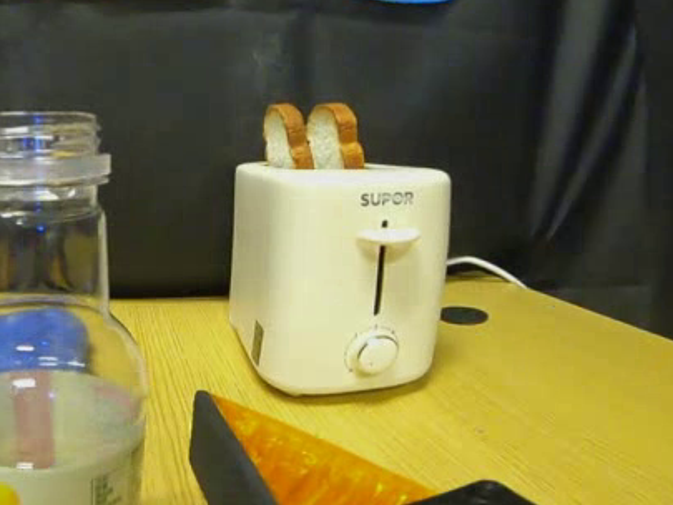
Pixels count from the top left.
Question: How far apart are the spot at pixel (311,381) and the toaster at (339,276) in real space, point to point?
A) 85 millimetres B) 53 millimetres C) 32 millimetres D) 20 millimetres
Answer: A)

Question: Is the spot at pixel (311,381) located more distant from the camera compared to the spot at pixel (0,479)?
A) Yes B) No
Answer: A)

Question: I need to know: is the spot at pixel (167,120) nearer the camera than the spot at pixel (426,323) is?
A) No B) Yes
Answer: A)

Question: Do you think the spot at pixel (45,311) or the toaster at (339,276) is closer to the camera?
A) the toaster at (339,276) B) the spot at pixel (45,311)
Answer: B)

